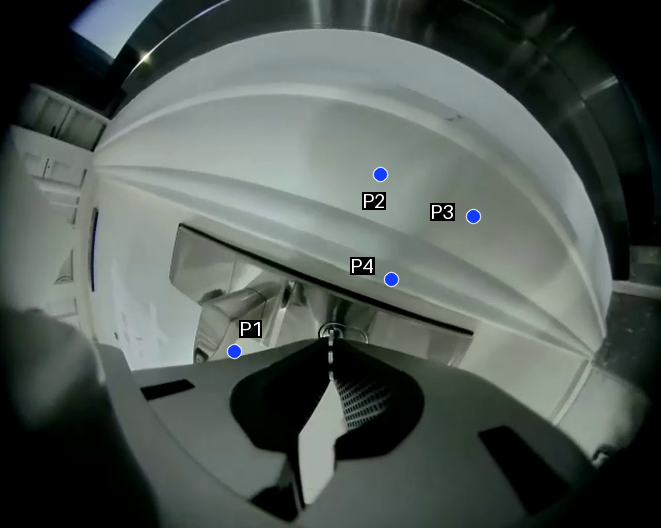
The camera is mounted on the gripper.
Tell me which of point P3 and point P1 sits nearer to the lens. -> Point P3, by the look of it.
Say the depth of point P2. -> 7 centimetres from the camera.
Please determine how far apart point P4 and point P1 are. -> approx 17 centimetres
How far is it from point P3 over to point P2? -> Around 6 centimetres, point to point.
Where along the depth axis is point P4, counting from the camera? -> It's 10 centimetres away.
